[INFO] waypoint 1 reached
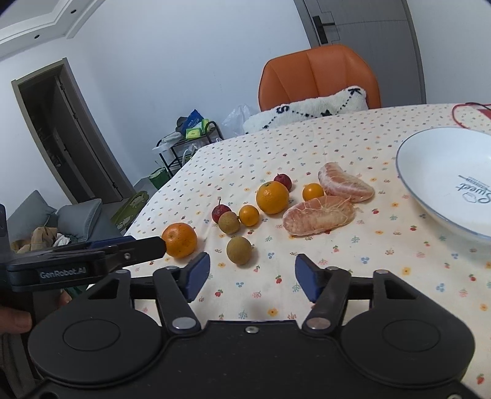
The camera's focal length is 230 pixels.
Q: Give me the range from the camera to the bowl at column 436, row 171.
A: Approx. 21.3 cm
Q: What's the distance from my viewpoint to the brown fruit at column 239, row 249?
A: Approx. 22.2 cm
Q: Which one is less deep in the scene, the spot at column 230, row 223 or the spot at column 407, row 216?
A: The spot at column 407, row 216
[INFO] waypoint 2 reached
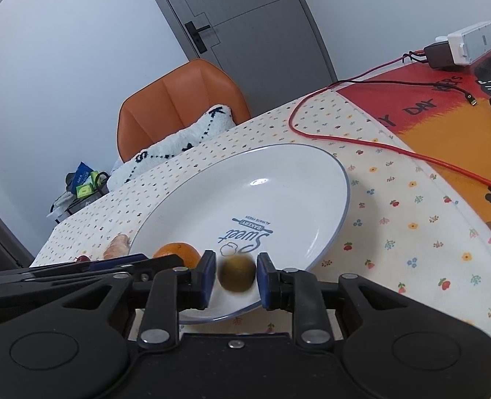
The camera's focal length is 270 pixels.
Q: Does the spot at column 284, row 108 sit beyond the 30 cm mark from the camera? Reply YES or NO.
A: YES
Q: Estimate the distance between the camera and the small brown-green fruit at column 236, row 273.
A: Approx. 12.8 cm
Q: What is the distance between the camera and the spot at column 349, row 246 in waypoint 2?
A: Approx. 19.3 cm
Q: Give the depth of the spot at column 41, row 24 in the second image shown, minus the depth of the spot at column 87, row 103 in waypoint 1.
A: -73.0 cm
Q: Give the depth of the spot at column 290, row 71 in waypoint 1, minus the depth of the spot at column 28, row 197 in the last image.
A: -123.7 cm
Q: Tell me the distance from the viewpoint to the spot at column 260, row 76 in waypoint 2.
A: Approx. 175.0 cm
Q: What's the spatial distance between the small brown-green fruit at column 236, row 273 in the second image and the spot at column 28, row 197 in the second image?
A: Approx. 286.9 cm
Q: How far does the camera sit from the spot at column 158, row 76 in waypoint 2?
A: Approx. 169.3 cm
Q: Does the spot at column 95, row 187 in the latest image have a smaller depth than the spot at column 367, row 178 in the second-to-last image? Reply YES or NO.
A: NO
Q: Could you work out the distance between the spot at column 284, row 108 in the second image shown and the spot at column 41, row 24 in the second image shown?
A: Approx. 213.3 cm
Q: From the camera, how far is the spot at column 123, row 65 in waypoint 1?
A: Approx. 180.0 cm
